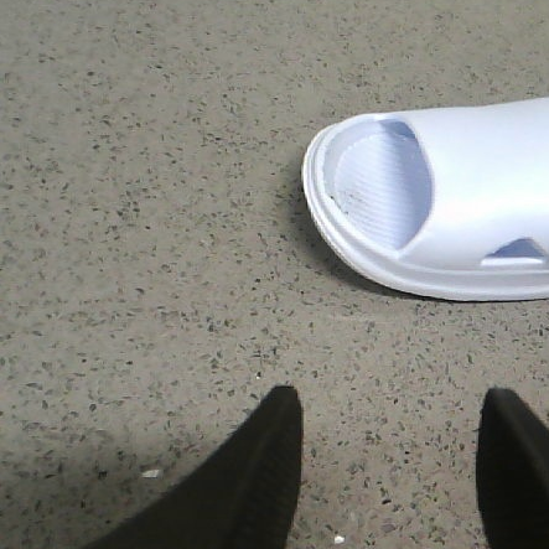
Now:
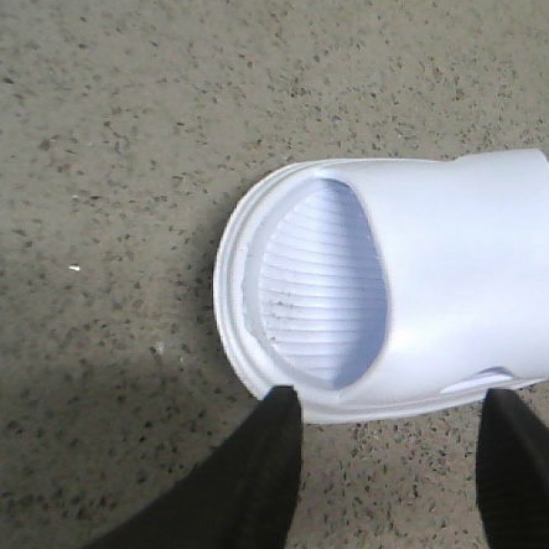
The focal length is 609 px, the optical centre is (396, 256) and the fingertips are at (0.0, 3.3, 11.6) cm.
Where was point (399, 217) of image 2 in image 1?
[441, 135]
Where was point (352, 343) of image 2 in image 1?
[407, 224]
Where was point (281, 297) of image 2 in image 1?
[352, 192]
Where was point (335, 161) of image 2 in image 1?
[390, 114]
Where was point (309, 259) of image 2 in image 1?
[372, 175]
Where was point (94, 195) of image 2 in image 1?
[217, 137]
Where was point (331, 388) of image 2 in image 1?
[393, 249]
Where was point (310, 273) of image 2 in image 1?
[373, 182]
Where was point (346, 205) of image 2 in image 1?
[398, 141]
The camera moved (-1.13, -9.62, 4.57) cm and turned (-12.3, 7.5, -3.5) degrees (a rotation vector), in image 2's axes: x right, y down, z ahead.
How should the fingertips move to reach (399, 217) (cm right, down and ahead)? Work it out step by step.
In image 1: (441, 135)
Lens distortion: small
Corrected for the turn = (441, 135) rotated by (12.3, -7.5, 3.5) degrees = (373, -8)
Disparity in y = -8 − 217 = -225 px
Pixels from centre = -8 − 256 = -264 px
Depth = (focal length × move down − pixels from centre × move ahead) / disparity = (609 × (-9.62) − (-264) × 4.57) / (-225) = (-5858.58 − (-1206.48)) / (-225) = -4652.1 / (-225) = 20.7 cm
Right of the camera = (x − centre x) × depth / focal length = (399 − 396) × 20.7 / 609 = 0.1 cm
Down from the camera = (y − centre y) × depth / focal length = (217 − 256) × 20.7 / 609 = -1.3 cm
Offset = (right, down, depth) − fingertips = (0.1, -1.3, 20.7) − (0.0, 3.3, 11.6) = (0.1, -4.6, 9.1) cm
Is that point where the fingertips would close? no
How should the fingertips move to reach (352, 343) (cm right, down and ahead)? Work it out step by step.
In image 1: (407, 224)
Lens distortion: small
Corrected for the turn = (407, 224) rotated by (12.3, -7.5, 3.5) degrees = (332, 87)
Disparity in y = 87 − 343 = -256 px
Pixels from centre = 87 − 256 = -169 px
Depth = (focal length × move down − pixels from centre × move ahead) / disparity = (609 × (-9.62) − (-169) × 4.57) / (-256) = (-5858.58 − (-772.33)) / (-256) = -5086.25 / (-256) = 19.9 cm
Right of the camera = (x − centre x) × depth / focal length = (352 − 396) × 19.9 / 609 = -1.4 cm
Down from the camera = (y − centre y) × depth / focal length = (343 − 256) × 19.9 / 609 = 2.8 cm
Offset = (right, down, depth) − fingertips = (-1.4, 2.8, 19.9) − (0.0, 3.3, 11.6) = (-1.4, -0.5, 8.3) cm
Is that point where the fingertips would close? no
